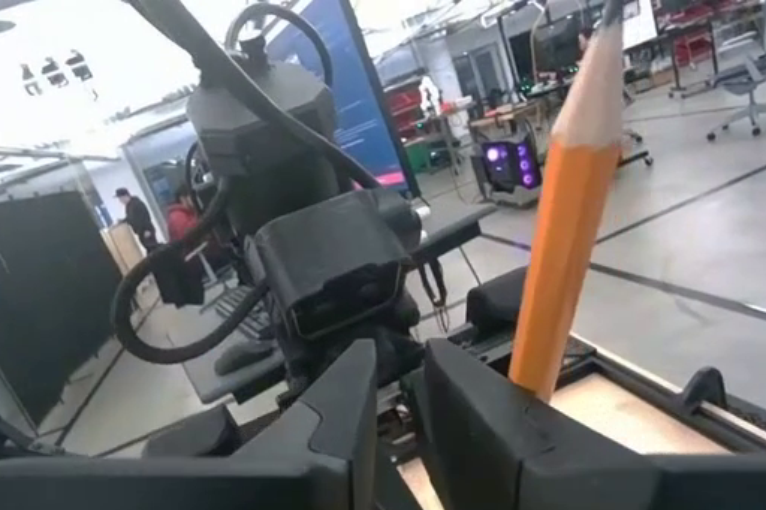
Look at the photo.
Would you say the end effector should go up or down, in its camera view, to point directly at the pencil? Up
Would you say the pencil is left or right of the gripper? Right
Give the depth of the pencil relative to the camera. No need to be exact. Approx. 2 in
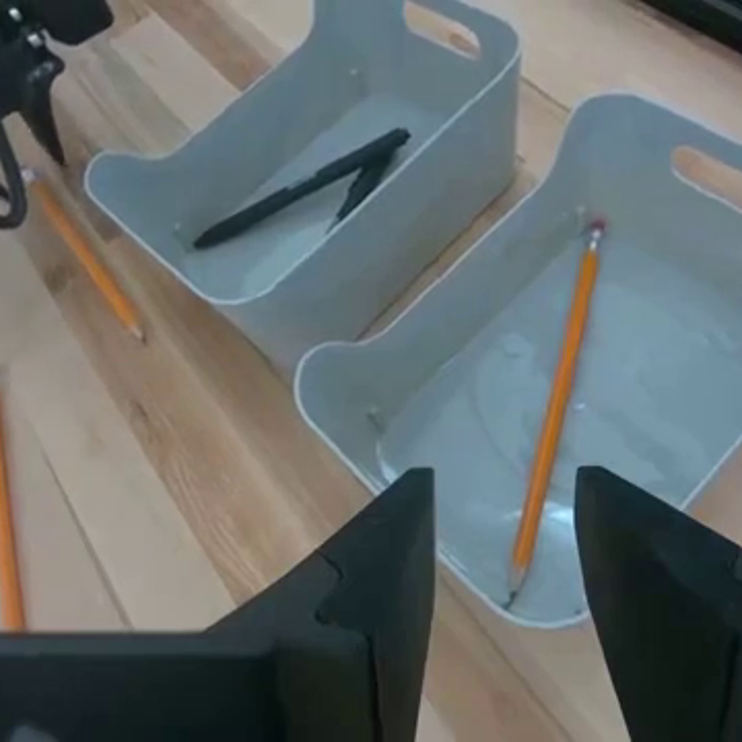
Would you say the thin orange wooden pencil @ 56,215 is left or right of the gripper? Left
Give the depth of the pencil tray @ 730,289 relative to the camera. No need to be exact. Approx. 12 in
